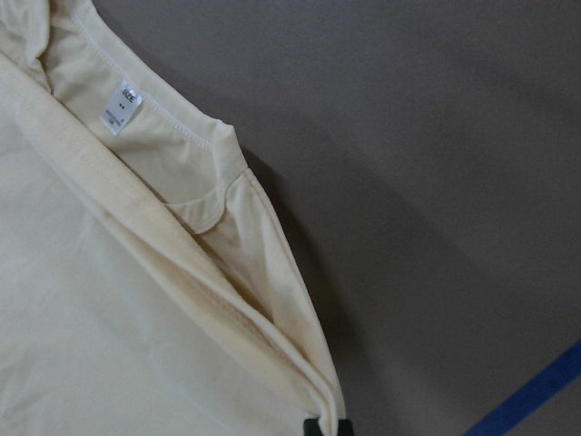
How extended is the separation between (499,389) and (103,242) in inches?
8.27

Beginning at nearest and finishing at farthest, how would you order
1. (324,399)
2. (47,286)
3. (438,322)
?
(324,399), (438,322), (47,286)

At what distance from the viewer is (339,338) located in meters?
0.203

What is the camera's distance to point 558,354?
171 mm

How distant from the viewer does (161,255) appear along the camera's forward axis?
0.678 feet

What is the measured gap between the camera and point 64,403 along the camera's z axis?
0.246m

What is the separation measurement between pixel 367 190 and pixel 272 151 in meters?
0.051

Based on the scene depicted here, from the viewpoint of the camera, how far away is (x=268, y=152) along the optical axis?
21.0cm

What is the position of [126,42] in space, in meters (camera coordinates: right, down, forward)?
(-0.093, -0.098, 0.236)

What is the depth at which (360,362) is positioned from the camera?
20.0cm

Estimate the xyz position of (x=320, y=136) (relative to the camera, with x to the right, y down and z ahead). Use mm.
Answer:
(14, -38, 201)

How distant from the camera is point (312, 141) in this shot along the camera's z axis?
20.2cm

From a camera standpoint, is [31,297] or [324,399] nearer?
[324,399]

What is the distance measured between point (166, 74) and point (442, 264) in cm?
17.2

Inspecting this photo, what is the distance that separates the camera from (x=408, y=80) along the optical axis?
0.186 metres

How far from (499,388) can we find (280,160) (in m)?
0.142

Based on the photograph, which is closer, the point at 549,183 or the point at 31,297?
the point at 549,183

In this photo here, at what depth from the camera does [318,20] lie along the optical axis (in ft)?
0.651

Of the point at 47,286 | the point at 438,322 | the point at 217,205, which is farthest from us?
the point at 47,286

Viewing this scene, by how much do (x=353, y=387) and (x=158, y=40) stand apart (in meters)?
0.207

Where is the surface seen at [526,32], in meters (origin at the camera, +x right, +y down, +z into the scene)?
(0.095, -0.075, 0.169)

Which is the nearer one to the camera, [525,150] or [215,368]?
[525,150]

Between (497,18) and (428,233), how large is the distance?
0.307ft
